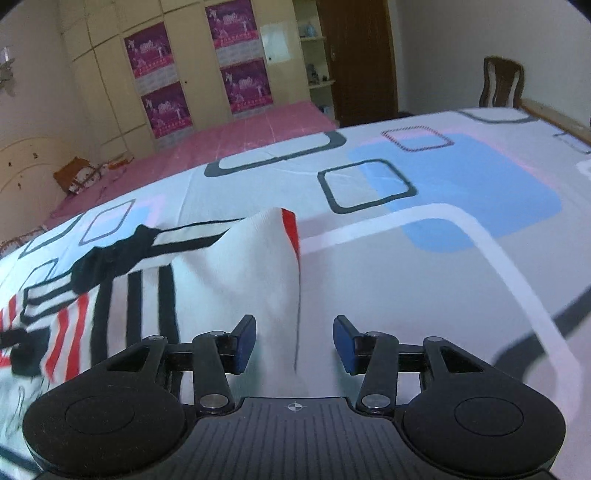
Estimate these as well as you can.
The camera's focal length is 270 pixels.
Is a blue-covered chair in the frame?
No
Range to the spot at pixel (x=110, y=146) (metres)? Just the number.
2.051
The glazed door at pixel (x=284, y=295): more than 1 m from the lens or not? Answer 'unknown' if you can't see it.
unknown
